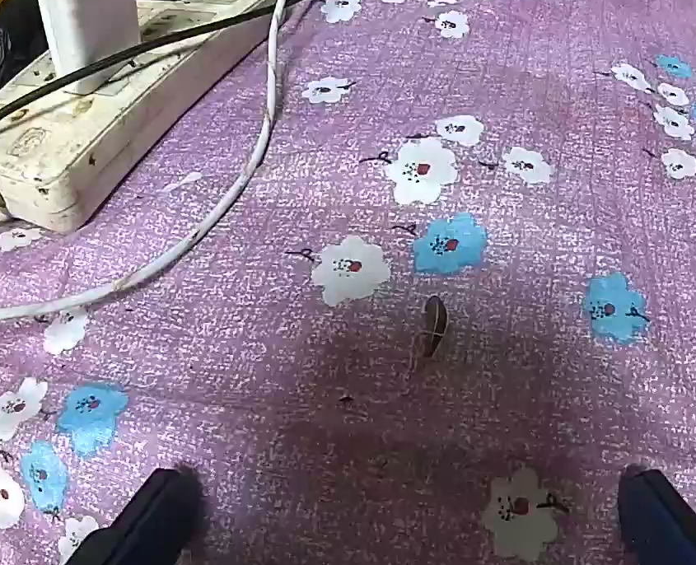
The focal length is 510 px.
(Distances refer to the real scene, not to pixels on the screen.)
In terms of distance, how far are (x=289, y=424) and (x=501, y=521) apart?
0.181ft

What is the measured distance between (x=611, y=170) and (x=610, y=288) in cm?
5.7

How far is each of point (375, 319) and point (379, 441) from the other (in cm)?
3.5

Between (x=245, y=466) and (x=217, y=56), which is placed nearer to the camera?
(x=245, y=466)

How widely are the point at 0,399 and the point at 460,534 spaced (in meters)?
0.142

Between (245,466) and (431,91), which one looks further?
(431,91)

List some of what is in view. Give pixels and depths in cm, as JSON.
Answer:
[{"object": "purple floral tablecloth", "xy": [497, 50], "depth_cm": 22.5}]

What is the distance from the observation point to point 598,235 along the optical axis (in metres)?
0.146

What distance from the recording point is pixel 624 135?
17.8 centimetres

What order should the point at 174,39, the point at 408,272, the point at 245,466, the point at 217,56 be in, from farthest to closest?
the point at 217,56
the point at 174,39
the point at 408,272
the point at 245,466

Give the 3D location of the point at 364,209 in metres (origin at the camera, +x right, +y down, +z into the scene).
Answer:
(0.005, -0.023, 0.162)

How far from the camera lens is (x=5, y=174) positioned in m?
0.158

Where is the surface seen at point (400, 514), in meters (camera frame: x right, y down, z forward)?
(0.011, 0.051, 0.103)

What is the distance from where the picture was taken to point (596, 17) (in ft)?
0.841

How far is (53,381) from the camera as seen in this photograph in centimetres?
13.4

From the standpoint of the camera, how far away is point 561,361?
122 mm

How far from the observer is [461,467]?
0.355ft

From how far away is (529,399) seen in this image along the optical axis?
0.117 m
